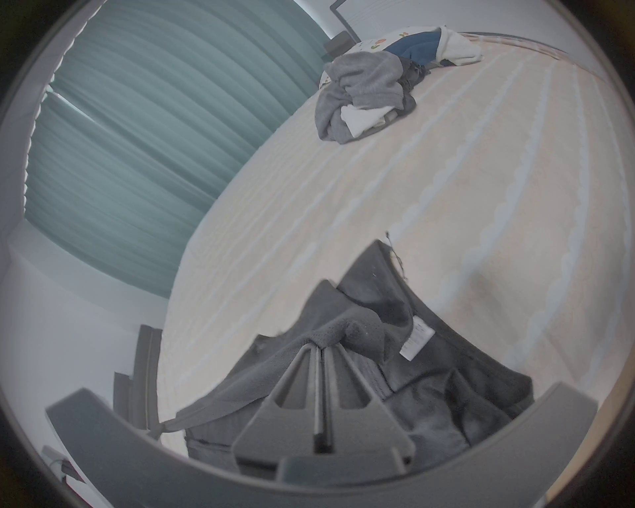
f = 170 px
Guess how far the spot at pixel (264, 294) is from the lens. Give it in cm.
About 26.0 centimetres

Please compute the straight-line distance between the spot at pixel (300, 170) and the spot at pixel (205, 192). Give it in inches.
About 54.2 inches

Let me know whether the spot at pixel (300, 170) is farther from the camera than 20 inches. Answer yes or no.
No

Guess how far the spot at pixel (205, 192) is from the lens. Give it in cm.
About 130.7 centimetres

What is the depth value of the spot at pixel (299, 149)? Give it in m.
About 0.461 metres

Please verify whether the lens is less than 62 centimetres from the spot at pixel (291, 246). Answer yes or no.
Yes

